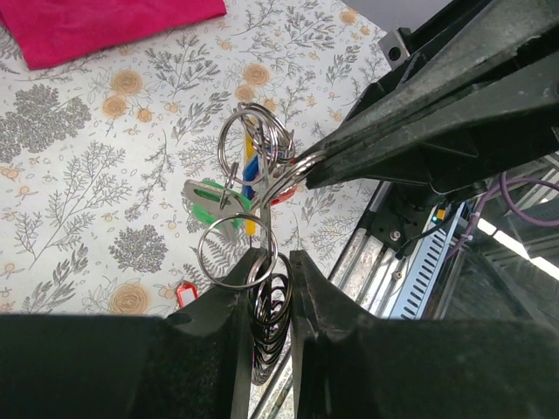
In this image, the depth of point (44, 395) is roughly 1.1 in.
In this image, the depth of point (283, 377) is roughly 15.2 in.
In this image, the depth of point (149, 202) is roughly 16.2 in.
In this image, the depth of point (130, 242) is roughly 15.4 in.
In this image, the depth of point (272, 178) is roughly 4.2 in.
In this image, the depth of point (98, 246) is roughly 15.0 in.
